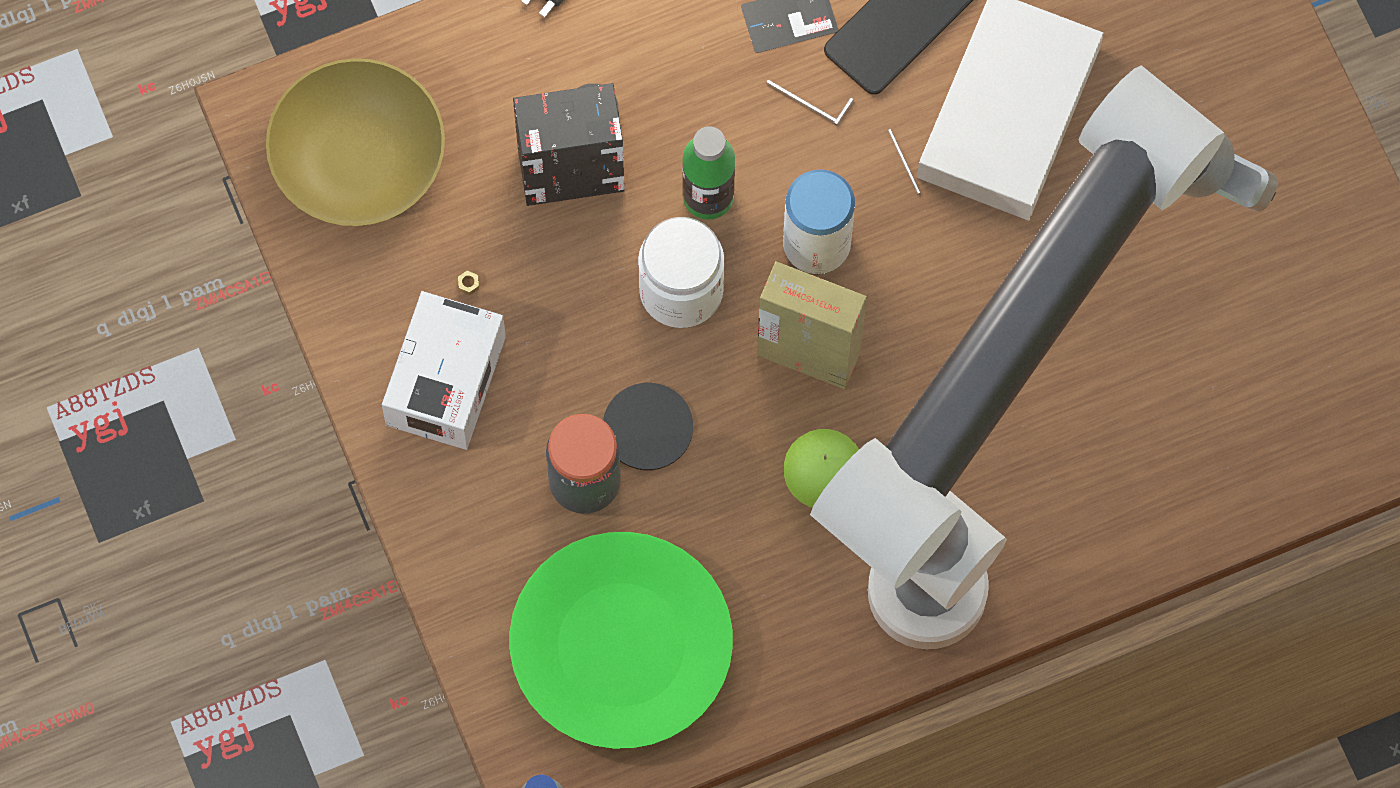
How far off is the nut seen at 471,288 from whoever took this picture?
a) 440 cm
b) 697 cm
a
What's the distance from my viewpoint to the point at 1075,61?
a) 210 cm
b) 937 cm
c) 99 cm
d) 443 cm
d
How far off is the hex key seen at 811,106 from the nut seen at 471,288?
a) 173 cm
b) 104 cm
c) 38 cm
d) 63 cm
c
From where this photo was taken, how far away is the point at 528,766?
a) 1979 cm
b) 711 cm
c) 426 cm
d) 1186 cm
c
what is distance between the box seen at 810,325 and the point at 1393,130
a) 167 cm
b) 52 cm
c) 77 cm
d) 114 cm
d
